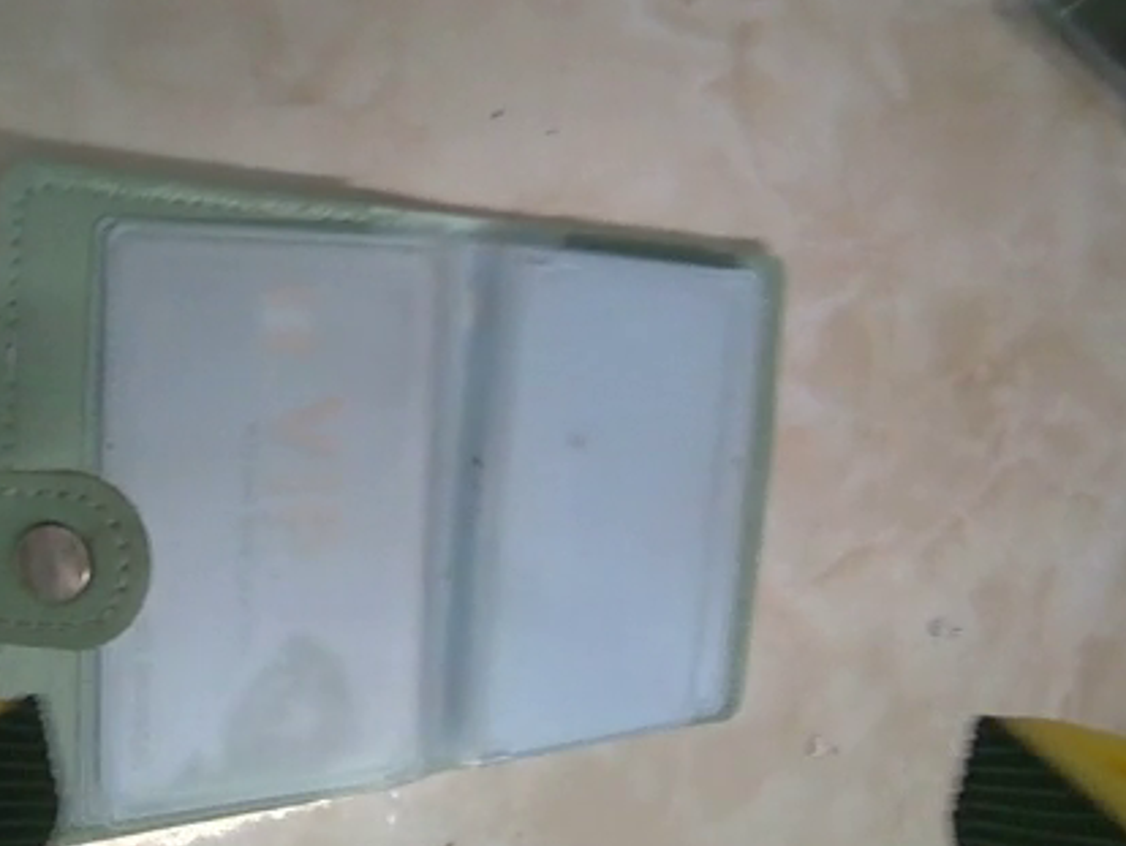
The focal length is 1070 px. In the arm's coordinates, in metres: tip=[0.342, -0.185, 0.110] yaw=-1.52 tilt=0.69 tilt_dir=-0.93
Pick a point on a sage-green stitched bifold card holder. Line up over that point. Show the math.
Sage-green stitched bifold card holder: at (344, 493)
Spot straight below the gripper: (179, 545)
Gap right in the picture ≈ 0.027 m
Gap up in the picture ≈ 0.005 m
Picture right, in the arm's axes = (cos(yaw), sin(yaw)) = (cos(-1.52), sin(-1.52)) = (0.051, -0.999)
Picture up, in the arm's axes = (-sin(yaw), cos(yaw)) = (0.999, 0.051)
Move = gap right * picture right + gap up * picture up = 0.027 * (0.051, -0.999) + 0.005 * (0.999, 0.051) = (0.006, -0.027) m
Goal = tip + move = (0.342, -0.185) + (0.006, -0.027) = (0.348, -0.212) m
Distance to move = sqrt(0.006^2 + (-0.027)^2) = 0.028 m
Already lined up (within 0.02 m)? 0.028 >= 0.02, so no
